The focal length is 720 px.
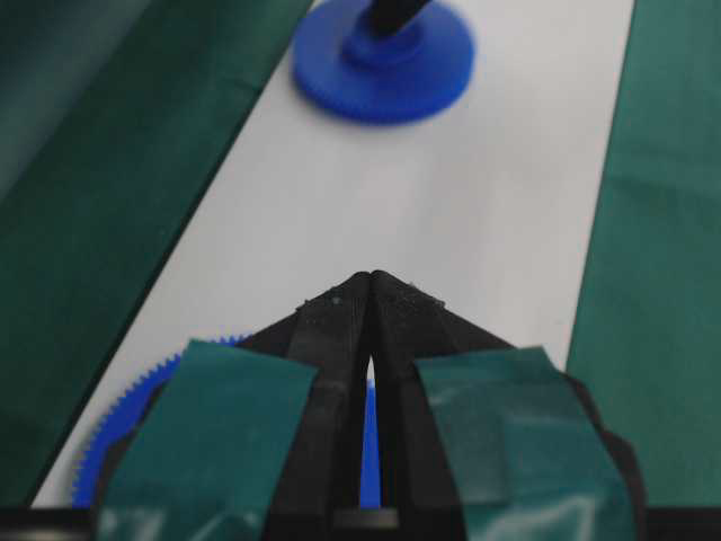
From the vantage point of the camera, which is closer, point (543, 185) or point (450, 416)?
point (450, 416)

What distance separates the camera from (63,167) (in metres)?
0.393

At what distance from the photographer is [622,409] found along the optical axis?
0.323 meters

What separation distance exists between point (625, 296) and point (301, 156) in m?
0.184

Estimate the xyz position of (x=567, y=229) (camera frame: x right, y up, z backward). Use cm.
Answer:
(11.5, 1.9, -37.4)

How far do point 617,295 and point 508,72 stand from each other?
0.157 m

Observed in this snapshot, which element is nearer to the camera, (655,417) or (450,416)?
(450,416)

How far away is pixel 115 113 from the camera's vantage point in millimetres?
415

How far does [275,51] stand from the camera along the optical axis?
44.6 centimetres

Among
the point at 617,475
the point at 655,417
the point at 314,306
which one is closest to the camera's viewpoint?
the point at 617,475

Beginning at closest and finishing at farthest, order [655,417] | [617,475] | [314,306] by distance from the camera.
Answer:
[617,475]
[314,306]
[655,417]

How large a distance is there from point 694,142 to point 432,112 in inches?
6.01

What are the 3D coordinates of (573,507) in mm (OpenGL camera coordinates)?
(22, -23, -69)

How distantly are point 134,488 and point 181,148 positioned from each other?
0.347 metres

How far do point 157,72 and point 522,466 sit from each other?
0.409m

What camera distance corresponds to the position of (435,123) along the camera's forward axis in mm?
408

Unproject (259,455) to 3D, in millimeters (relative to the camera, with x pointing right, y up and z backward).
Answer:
(-9, -20, -75)

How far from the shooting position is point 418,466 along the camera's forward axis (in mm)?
76

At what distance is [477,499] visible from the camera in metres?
0.070

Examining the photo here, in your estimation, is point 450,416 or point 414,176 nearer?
point 450,416

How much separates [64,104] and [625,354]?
334mm

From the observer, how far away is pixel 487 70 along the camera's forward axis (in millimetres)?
433

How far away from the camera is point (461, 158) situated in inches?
15.54
